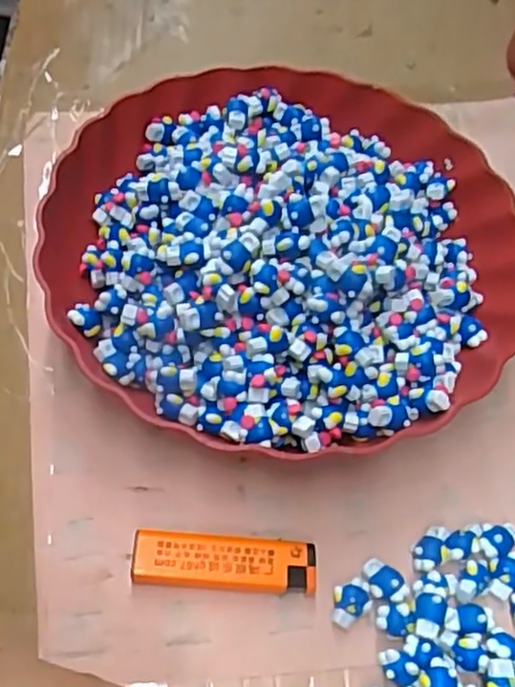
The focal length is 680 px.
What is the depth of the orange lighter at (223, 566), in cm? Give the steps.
Edges: (132, 555), (316, 569)
Actual size ≈ 8.2 cm
Size in pixels = √((316 − 132)² + (569 − 555)²) = 185 px
Distance from the camera = focal length × actual size ÷ size in pixels = 680 × 8.2 ÷ 185 = 30.1 cm
